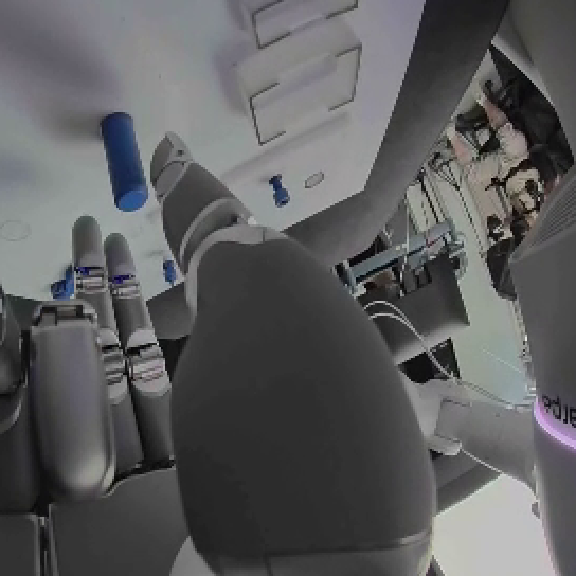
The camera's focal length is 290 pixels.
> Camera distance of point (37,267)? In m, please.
0.175 metres.
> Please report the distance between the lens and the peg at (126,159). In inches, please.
4.2 inches.
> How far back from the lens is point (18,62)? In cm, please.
6.3 centimetres.
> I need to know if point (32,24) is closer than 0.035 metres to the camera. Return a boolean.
False
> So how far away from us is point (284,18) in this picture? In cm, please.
11.2 centimetres.
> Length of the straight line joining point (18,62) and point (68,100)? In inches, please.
1.2 inches.
